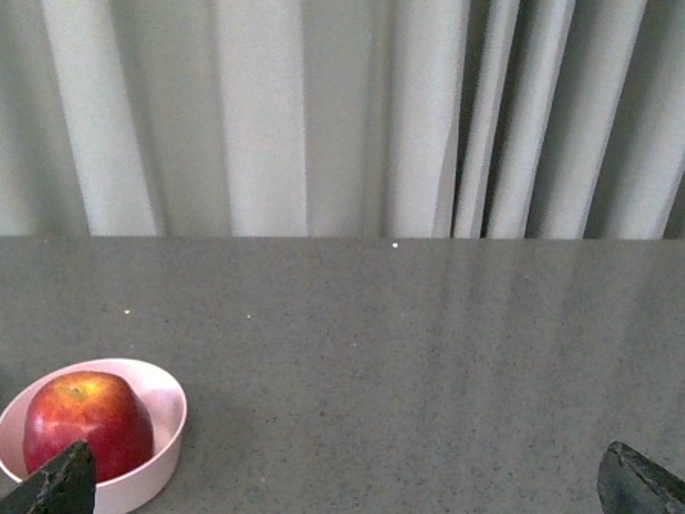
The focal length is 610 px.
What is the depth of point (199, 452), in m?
0.421
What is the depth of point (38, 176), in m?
0.716
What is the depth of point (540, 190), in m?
0.678
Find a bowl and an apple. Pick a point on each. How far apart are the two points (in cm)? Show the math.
Bowl: at (121, 494), depth ≈ 36.3 cm
Apple: at (94, 407), depth ≈ 36.0 cm
Gap in the image plane ≈ 5.5 cm
Depth gap = 36.3 − 36.0 = 0.3 cm
Total distance = √(gap in the image plane² + depth gap²) = √(5.5² + 0.3²) = 5.5 cm
